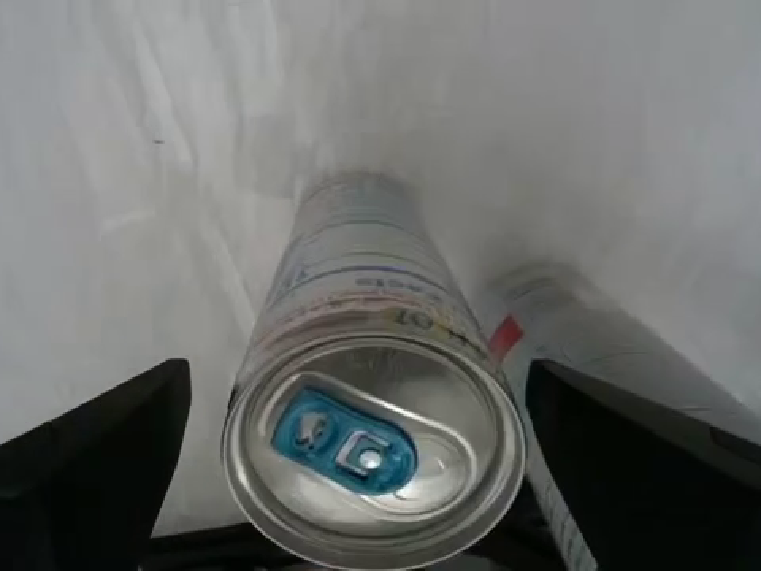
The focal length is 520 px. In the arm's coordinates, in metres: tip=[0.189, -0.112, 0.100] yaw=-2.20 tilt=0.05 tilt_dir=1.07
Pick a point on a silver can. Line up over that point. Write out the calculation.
Silver can: at (373, 430)
Where the gripper would land: (356, 380)
Offset right in the picture ≈ 0.002 m
Offset up in the picture ≈ 0.004 m
Picture right, in the arm's axes = (cos(yaw), sin(yaw)) = (cos(-2.20), sin(-2.20)) = (-0.589, -0.808)
Picture up, in the arm's axes = (-sin(yaw), cos(yaw)) = (0.808, -0.589)
Move = offset right × picture right + offset up × picture up = 0.002 × (-0.589, -0.808) + 0.004 × (0.808, -0.589) = (0.002, -0.004) m
Target = tip + move = (0.189, -0.112) + (0.002, -0.004) = (0.191, -0.116) m
Length of the move = √(0.002² + (-0.004)²) = 0.004 m
Lined up already (within 0.02 m)? 0.004 < 0.02, so yes
